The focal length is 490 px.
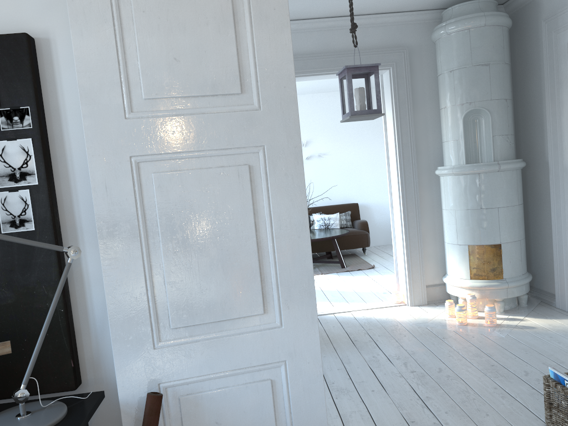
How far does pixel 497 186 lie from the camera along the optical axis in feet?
13.9

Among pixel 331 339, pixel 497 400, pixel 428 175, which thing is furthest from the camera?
pixel 428 175

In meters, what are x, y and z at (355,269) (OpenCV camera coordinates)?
(1.00, 0.67, 6.93)

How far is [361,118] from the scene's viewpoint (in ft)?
10.4

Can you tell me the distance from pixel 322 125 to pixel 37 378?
7.54 meters

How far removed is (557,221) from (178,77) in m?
3.86

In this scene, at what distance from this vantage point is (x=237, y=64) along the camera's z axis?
1.55 m

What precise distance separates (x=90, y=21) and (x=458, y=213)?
3690 mm

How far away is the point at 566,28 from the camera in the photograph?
389 centimetres

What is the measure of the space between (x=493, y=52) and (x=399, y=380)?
287 cm

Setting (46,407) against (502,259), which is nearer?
(46,407)

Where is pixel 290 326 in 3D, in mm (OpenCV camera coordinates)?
(23, 351, 1647)

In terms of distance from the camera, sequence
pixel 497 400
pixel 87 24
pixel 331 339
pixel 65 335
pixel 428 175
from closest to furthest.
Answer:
1. pixel 87 24
2. pixel 65 335
3. pixel 497 400
4. pixel 331 339
5. pixel 428 175

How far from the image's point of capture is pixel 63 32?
160 cm

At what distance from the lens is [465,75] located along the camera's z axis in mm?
4269

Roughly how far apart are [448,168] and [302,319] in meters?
3.21

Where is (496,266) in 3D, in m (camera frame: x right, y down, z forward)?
(1.86, 0.39, 4.31)

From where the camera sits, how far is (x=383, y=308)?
193 inches

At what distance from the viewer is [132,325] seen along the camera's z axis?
153 centimetres

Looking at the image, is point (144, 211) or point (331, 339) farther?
point (331, 339)

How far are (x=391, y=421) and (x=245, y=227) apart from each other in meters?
1.70

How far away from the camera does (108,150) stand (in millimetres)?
1479

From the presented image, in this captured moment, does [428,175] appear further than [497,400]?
Yes
